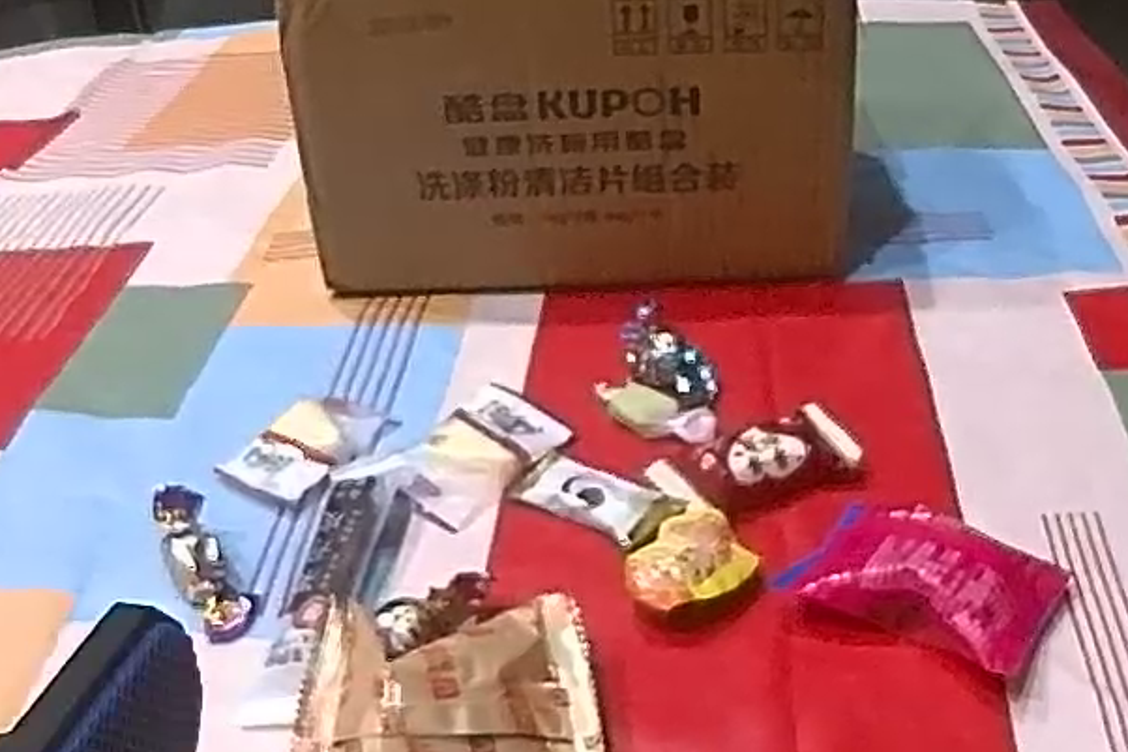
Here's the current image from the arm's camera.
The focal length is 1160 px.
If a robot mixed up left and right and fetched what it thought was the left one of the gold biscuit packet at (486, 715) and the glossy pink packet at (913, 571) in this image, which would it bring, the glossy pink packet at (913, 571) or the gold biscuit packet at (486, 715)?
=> The glossy pink packet
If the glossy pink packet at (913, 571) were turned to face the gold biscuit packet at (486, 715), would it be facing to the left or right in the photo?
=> Left
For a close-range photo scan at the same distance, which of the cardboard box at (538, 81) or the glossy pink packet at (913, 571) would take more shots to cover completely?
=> The cardboard box
